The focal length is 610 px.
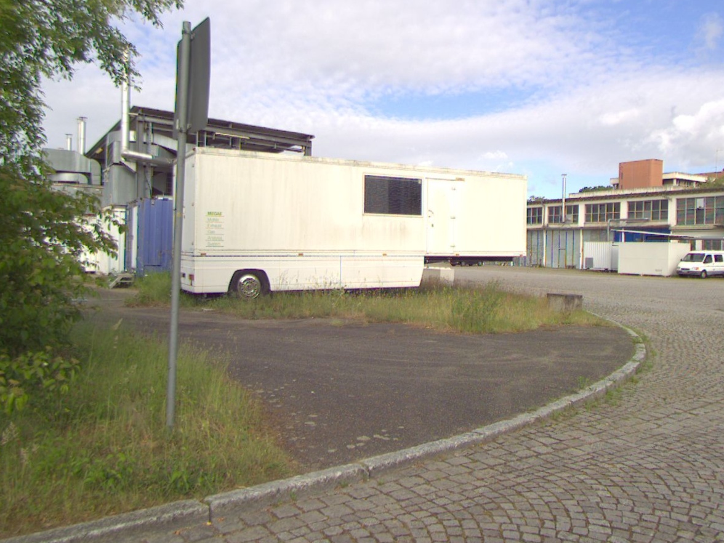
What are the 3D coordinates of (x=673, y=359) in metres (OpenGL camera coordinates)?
(4.48, -1.21, -8.85)

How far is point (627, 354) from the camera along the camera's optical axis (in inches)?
341

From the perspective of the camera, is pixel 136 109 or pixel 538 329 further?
pixel 136 109

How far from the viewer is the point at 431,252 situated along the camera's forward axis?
695 inches

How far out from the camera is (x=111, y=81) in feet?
18.4

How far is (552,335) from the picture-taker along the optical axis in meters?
10.2

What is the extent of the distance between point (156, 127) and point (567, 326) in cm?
2537

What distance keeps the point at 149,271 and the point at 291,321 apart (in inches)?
288

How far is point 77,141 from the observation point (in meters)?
37.8

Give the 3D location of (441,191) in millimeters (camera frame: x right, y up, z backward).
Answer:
(2275, 2207, -17364)

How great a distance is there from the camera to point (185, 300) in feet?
46.6

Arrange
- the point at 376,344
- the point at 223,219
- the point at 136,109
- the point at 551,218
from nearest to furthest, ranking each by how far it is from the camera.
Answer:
the point at 376,344
the point at 223,219
the point at 136,109
the point at 551,218

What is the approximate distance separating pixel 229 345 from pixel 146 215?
1313 cm

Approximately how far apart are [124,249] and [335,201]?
10219mm

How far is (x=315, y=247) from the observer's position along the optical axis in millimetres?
15540

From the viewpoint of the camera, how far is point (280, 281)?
1508 centimetres

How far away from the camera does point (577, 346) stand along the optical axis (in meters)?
9.35

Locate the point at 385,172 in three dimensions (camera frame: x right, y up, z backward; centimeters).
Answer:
(62, 261, -1648)

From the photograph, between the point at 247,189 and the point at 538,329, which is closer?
the point at 538,329

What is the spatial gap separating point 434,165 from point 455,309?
665 cm

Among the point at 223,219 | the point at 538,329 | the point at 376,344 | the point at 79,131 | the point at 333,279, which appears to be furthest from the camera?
the point at 79,131

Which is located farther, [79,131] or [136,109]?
[79,131]

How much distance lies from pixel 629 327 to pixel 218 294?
8867 mm
